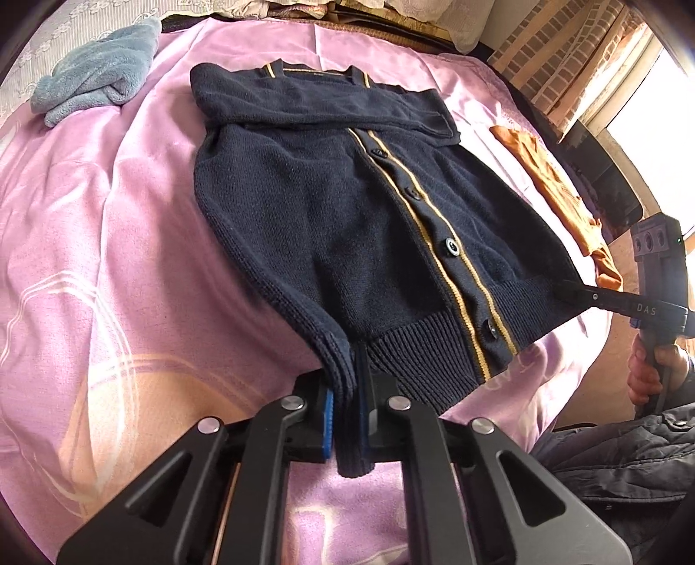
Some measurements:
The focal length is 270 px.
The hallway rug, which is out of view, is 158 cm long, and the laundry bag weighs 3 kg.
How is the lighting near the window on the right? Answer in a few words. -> Very bright, overexposed daylight
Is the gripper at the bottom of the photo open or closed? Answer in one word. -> Closed
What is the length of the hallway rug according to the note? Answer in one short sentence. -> The hallway rug is 158 cm long.
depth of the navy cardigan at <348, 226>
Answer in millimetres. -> 184 mm
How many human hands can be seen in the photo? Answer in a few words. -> Just one hand
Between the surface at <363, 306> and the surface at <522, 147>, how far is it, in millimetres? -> 509 mm
